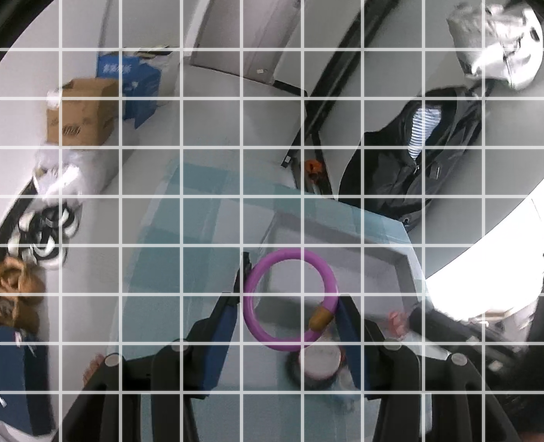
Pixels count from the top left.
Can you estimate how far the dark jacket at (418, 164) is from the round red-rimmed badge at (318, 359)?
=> roughly 17.4 in
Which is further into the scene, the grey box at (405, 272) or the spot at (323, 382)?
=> the grey box at (405, 272)
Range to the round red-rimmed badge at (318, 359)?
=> roughly 7.5 in
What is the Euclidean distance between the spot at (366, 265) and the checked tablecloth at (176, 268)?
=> roughly 9.0 in
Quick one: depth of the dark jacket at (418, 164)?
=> roughly 16.9 in
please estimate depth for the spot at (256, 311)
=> roughly 7.8 in
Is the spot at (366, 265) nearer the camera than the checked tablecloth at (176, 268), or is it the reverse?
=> the checked tablecloth at (176, 268)
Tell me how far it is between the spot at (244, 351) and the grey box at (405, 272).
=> roughly 8.4 in
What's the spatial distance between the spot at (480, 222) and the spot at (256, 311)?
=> roughly 18.5 in
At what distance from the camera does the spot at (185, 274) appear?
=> roughly 8.6 in
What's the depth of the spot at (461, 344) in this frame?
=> roughly 3.7 in
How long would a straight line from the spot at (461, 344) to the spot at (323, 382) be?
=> roughly 5.2 in
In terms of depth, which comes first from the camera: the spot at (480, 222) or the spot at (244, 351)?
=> the spot at (244, 351)
